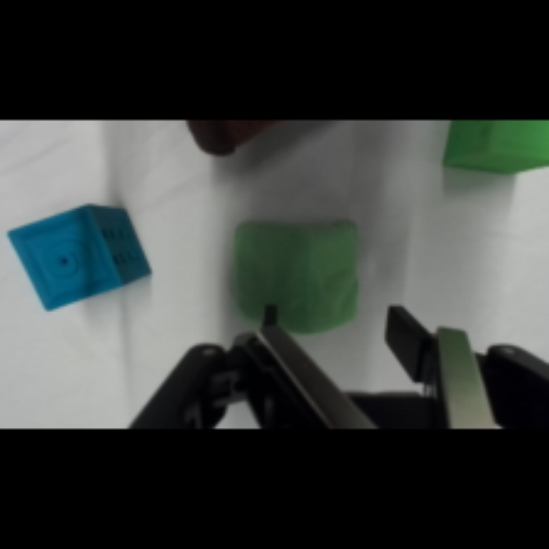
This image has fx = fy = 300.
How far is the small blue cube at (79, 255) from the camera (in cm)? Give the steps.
Actual size ≈ 5.5 cm
Edges: (66, 214), (93, 295)
Size in pixels = √((93 − 66)² + (295 − 214)²) = 85 px
Depth = focal length × actual size ÷ size in pixels = 300 × 5.5 ÷ 85 = 19.4 cm
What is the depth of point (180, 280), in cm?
25.0
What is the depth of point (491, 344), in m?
0.272
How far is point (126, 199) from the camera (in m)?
0.236
